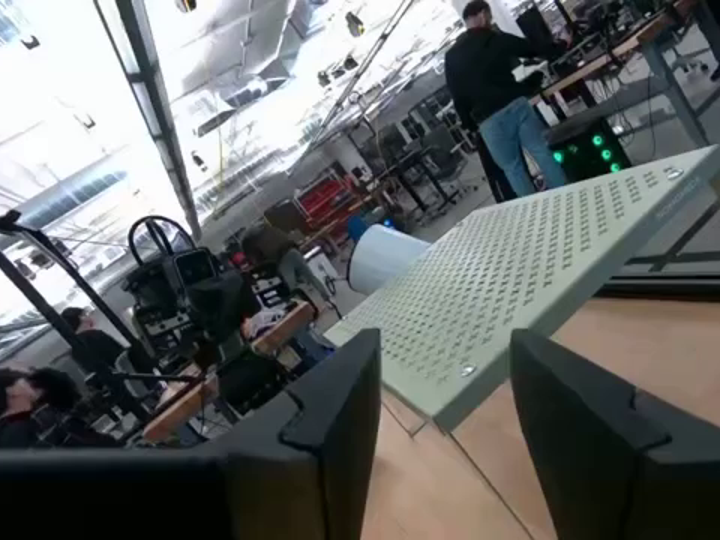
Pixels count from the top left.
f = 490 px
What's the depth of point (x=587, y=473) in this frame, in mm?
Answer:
70 millimetres
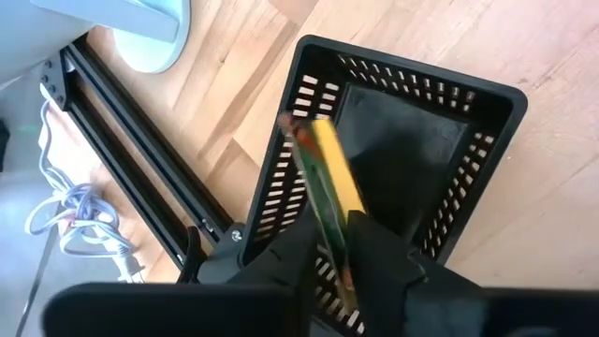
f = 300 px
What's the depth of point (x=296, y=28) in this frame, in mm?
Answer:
225 millimetres
